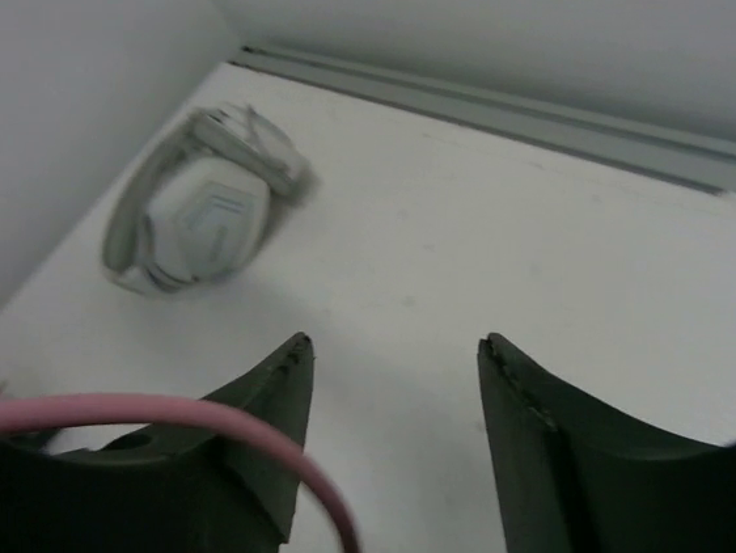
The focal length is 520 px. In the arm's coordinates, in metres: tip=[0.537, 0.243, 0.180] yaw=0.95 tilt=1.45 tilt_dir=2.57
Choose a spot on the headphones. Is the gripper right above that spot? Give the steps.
Headphones: at (190, 214)
Where the gripper would land: (525, 476)
Offset right in the picture ≈ -0.220 m
Offset up in the picture ≈ 0.201 m
Picture right, in the arm's axes = (cos(yaw), sin(yaw)) = (cos(0.95), sin(0.95)) = (0.582, 0.813)
Picture up, in the arm's axes = (-sin(yaw), cos(yaw)) = (-0.813, 0.582)
Move = offset right × picture right + offset up × picture up = -0.220 × (0.582, 0.813) + 0.201 × (-0.813, 0.582) = (-0.291, -0.062) m
New position = tip + move = (0.537, 0.243) + (-0.291, -0.062) = (0.246, 0.181) m
Length of the move = √((-0.291)² + (-0.062)²) = 0.298 m
Lined up (within 0.02 m)? 0.298 ≥ 0.02, so no
